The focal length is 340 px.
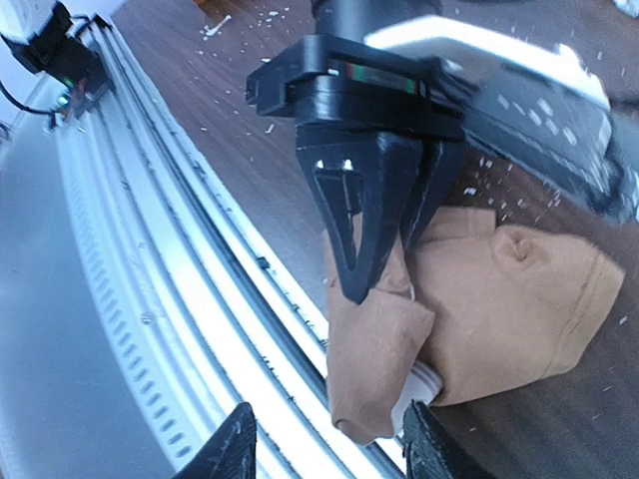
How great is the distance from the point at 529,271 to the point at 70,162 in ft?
1.498

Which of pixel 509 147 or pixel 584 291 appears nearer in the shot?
pixel 509 147

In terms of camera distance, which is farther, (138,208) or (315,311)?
(138,208)

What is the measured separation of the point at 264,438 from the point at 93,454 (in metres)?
0.194

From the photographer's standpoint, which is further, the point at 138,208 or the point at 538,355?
the point at 138,208

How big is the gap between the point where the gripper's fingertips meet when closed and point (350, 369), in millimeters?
41

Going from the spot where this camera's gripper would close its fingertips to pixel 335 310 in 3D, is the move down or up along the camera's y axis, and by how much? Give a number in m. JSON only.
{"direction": "up", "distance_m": 0.019}

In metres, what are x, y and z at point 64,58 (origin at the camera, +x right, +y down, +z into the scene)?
(-0.339, -0.234, 0.310)

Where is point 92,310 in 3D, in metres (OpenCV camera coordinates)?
(-0.206, 0.066, 0.249)

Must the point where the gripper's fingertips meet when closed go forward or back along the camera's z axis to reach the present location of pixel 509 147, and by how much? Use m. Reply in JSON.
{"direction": "back", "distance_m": 0.020}

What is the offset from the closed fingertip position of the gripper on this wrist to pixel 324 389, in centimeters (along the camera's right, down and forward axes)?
(-0.1, 3.2, 8.8)

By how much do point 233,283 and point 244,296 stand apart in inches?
0.48

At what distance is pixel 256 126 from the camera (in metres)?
0.240

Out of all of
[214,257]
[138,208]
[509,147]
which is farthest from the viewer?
[138,208]

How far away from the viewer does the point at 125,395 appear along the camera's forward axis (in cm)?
21.7

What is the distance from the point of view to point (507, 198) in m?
0.172

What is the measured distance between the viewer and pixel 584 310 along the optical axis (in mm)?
122

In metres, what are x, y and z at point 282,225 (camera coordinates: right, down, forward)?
(-0.026, -0.007, 0.212)

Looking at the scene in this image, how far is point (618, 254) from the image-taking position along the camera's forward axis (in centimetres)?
14.2

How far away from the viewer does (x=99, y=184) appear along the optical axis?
11.37 inches

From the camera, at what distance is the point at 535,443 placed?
13.3 centimetres

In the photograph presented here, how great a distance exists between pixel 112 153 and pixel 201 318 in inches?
8.40

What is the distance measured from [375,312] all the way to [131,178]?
10.13 inches

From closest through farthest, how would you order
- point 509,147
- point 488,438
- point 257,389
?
point 509,147, point 488,438, point 257,389

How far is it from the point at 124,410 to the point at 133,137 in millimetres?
253

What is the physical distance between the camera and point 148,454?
7.81 inches

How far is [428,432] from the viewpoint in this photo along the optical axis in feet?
0.233
